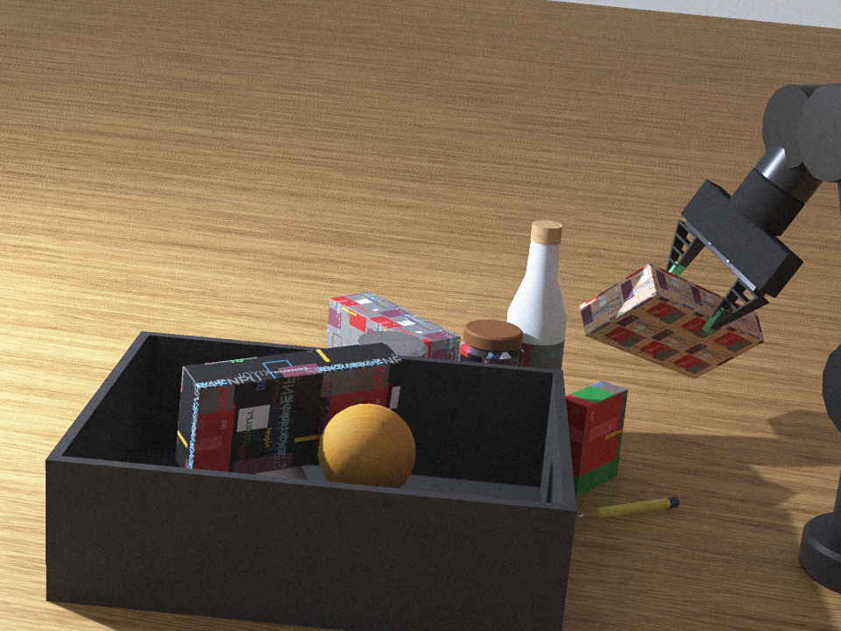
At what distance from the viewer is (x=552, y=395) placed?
52.90 inches

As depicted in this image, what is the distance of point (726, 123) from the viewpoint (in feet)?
11.046

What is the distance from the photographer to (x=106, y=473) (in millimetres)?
1096

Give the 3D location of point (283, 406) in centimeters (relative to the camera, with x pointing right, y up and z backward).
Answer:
(-11.3, -7.5, -120.0)

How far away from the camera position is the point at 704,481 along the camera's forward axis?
1444 millimetres

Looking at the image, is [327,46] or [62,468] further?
[327,46]

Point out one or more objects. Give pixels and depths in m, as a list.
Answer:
- pen [632,508]: 1.355 m

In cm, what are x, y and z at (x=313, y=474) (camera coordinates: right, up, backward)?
(-10.2, -15.1, -138.2)

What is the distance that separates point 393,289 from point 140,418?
0.649 metres

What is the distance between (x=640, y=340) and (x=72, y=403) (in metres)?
0.591

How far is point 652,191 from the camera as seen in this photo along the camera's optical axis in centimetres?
264.0

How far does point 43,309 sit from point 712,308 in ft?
2.660

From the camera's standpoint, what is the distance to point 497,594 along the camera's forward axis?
3.635 ft

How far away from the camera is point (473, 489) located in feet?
4.521

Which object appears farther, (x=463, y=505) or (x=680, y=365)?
(x=680, y=365)

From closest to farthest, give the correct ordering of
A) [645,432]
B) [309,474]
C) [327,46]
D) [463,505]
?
1. [463,505]
2. [309,474]
3. [645,432]
4. [327,46]

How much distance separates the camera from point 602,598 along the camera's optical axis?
120.5 cm

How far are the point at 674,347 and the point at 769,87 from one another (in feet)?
8.521
